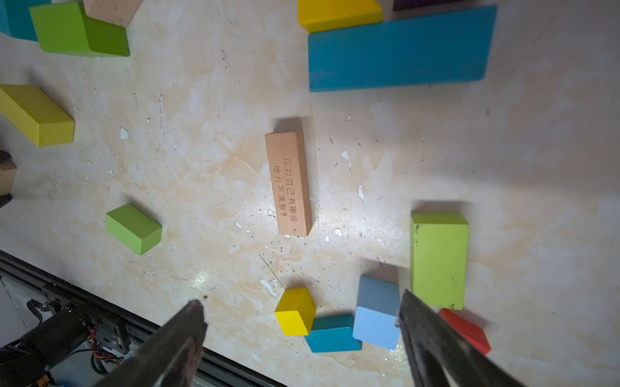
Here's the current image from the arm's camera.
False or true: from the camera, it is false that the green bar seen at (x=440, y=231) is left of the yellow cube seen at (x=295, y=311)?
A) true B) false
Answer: A
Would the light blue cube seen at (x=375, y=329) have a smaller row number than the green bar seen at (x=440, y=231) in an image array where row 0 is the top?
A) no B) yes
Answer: A
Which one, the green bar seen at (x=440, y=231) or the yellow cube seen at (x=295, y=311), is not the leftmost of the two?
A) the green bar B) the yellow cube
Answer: A
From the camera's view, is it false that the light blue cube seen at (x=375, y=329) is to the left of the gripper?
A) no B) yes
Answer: B
